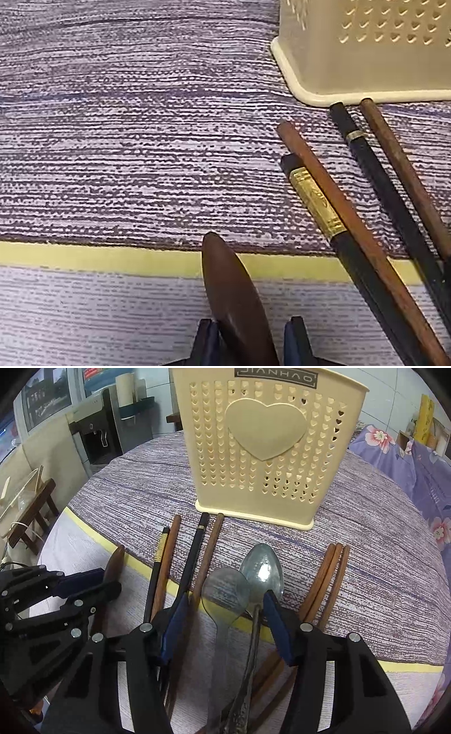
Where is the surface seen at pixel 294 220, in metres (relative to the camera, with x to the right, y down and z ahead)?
(0.025, 0.014, 0.153)

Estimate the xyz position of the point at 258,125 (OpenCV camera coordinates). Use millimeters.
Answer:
(15, -26, 185)

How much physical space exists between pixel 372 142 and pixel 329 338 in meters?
0.095

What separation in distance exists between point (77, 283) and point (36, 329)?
0.072 ft

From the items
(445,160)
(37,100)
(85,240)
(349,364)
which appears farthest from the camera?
(37,100)

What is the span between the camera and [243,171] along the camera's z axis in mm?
168

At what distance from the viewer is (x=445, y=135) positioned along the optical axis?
7.27 inches

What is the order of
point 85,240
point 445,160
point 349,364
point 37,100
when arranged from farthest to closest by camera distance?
point 37,100
point 445,160
point 85,240
point 349,364

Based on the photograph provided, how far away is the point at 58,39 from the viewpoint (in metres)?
0.238

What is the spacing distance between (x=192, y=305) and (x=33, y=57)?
0.184 meters

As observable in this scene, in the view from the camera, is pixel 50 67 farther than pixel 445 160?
Yes

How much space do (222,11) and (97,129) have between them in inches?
4.79

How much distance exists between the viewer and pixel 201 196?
16.0cm

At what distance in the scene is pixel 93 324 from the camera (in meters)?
0.128

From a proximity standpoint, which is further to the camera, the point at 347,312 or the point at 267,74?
the point at 267,74

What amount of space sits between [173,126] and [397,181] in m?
0.101

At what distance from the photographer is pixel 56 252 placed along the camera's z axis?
14.5 centimetres

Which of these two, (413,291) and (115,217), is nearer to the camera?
(413,291)

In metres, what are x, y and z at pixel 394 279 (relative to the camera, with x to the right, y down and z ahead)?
(0.058, 0.032, 0.132)

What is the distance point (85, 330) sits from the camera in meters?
0.126

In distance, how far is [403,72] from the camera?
0.613 ft

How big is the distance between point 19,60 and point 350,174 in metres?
0.202

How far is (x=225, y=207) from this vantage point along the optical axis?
0.516 feet
